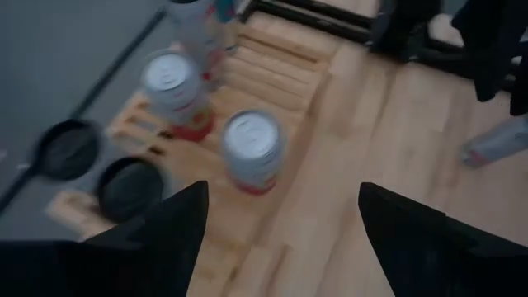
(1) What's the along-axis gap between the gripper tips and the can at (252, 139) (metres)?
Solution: 0.135 metres
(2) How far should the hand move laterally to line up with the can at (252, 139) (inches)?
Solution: 0.9 inches left
